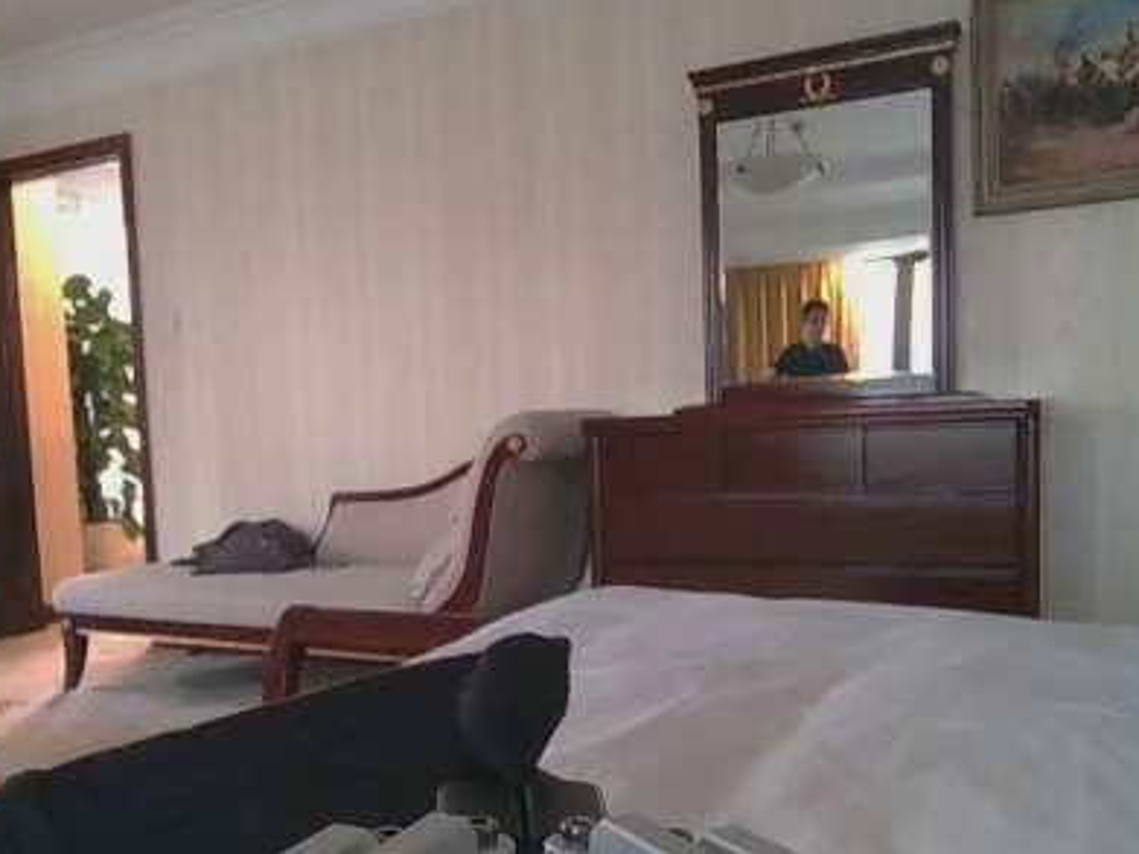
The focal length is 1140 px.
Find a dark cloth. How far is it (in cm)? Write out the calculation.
Pixel: (254, 546)
Edge pixels: (196, 546), (313, 546)
Size in pixels = 313 - 196 = 117 px
Physical size ≈ 44.5 cm
Depth = focal length × physical size / size in pixels = 1140 × 44.5 / 117 = 433.6 cm
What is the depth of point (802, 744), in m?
0.87
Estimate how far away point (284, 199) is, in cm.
423.4
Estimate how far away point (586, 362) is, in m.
3.71
